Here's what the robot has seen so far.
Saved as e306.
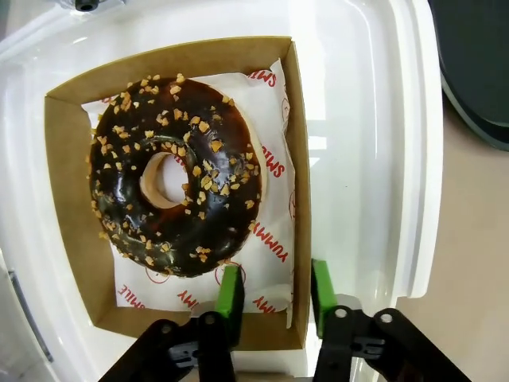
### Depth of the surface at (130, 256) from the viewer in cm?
12.9 cm.

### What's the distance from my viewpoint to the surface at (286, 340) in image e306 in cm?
14.0 cm.

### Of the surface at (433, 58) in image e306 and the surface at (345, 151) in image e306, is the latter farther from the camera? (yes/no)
Yes.

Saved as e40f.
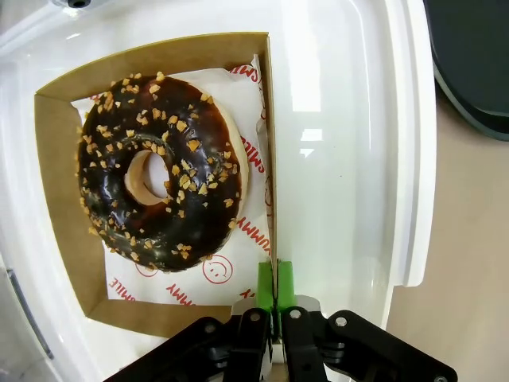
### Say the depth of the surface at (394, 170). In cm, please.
12.0 cm.

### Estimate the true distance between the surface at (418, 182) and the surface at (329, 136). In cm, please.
4.8 cm.

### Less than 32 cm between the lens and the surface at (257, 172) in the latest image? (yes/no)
Yes.

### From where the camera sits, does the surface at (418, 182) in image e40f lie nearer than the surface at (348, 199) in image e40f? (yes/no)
Yes.

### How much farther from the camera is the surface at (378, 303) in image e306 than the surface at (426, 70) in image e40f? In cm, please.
5.3 cm.

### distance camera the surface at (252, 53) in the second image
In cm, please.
11.5 cm.

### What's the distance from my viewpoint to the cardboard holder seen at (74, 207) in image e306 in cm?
14.1 cm.

